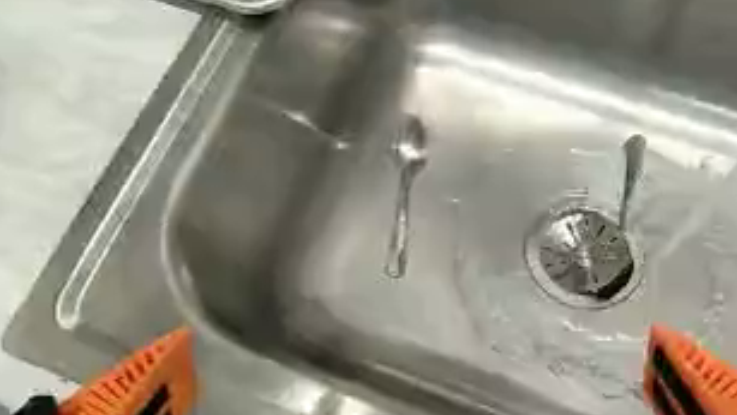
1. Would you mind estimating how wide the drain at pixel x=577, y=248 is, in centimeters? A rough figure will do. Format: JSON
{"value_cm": 10}
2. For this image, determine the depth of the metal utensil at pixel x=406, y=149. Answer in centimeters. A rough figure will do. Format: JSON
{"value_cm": 56}
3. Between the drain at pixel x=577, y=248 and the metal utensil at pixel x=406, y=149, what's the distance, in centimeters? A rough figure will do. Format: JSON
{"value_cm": 19}
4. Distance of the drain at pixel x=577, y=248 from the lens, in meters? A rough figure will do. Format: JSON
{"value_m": 0.54}
